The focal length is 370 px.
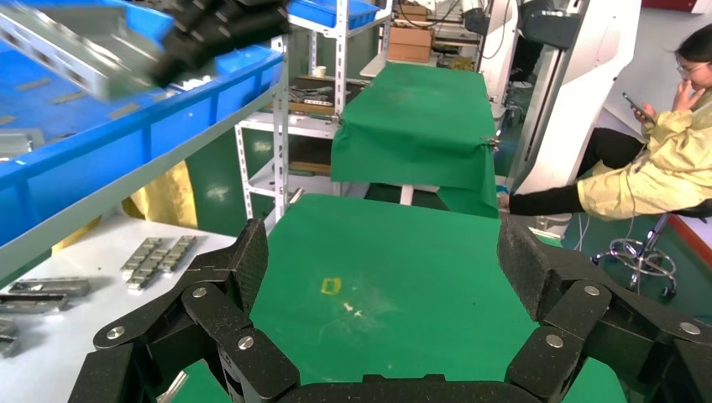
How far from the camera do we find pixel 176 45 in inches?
10.97

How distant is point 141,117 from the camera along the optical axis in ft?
1.001

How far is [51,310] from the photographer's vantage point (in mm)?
573
